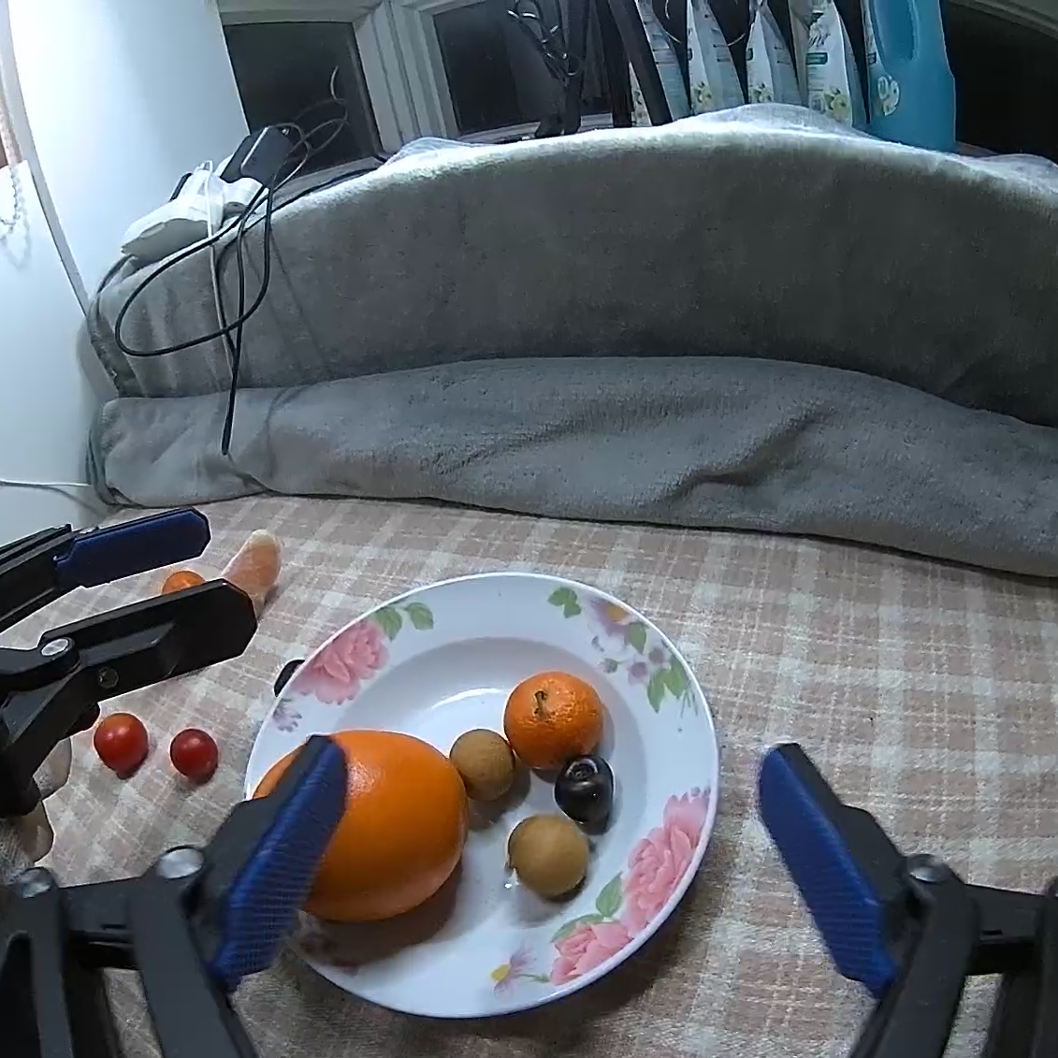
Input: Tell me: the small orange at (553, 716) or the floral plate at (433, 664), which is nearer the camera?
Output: small orange
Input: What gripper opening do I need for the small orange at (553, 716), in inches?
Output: 1.4
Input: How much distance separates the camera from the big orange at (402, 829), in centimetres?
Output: 15.2
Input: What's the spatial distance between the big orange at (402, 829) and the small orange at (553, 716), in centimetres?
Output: 6.7
